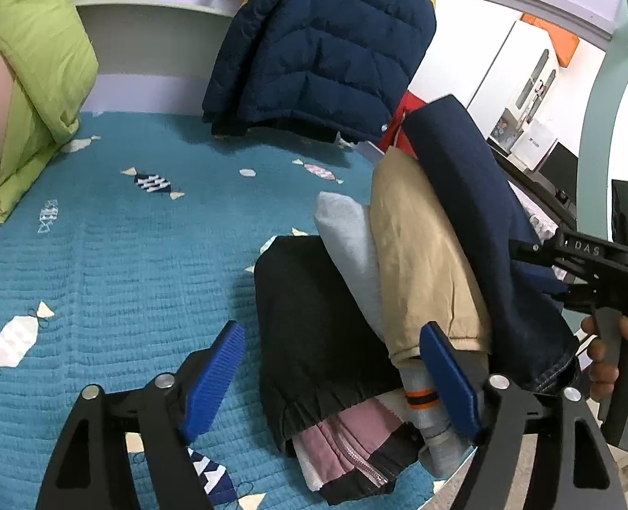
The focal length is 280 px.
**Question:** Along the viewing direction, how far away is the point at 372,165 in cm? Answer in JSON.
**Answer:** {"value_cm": 105.2}

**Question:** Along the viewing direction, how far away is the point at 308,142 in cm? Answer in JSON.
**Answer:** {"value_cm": 99.5}

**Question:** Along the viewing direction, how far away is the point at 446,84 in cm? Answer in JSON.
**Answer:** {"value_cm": 124.0}

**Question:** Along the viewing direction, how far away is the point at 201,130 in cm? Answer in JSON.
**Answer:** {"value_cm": 78.3}

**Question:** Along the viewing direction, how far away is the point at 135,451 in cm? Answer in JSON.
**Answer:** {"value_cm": 19.4}

